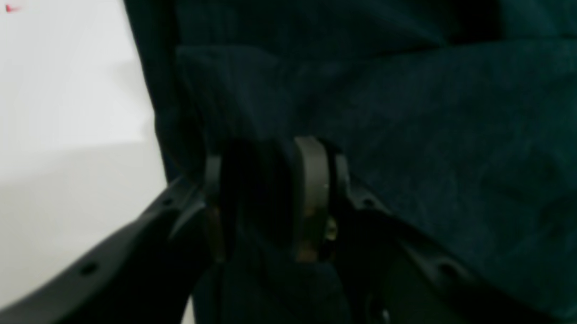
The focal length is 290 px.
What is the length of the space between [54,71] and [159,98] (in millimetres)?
54

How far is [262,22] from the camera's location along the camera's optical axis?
4.74 inches

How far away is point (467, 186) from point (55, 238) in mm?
196

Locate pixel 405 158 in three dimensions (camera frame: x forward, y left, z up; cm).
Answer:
(13.1, -5.2, 0.1)

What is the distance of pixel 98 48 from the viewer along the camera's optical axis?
125mm

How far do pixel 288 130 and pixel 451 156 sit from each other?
76 mm

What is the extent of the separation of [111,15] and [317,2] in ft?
0.293

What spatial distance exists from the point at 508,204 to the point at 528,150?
0.089ft

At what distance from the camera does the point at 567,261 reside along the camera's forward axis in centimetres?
14.5

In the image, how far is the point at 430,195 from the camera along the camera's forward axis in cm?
13.5

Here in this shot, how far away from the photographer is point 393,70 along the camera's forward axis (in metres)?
0.128

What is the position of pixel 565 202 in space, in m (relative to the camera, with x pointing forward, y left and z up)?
(0.144, -0.133, -0.020)

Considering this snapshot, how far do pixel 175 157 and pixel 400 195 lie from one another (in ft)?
0.326

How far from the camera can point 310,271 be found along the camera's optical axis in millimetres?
125

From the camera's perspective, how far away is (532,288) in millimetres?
145

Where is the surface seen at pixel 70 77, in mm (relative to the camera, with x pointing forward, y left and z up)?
(125, 98, 38)

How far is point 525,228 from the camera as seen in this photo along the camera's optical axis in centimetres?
14.4

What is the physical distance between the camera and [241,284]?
12.6 centimetres
